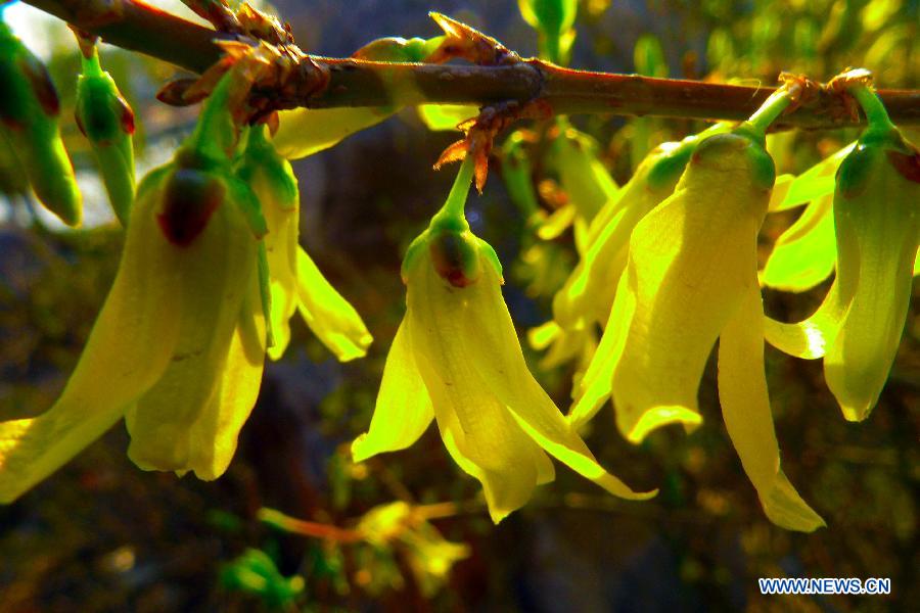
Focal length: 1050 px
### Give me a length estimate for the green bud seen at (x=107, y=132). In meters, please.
0.013

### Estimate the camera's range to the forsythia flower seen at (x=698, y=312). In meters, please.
0.069

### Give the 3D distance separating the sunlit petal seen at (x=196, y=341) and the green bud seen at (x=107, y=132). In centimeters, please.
2.1

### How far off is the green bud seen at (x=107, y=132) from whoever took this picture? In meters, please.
0.077

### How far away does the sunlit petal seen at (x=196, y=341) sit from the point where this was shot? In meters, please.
0.065

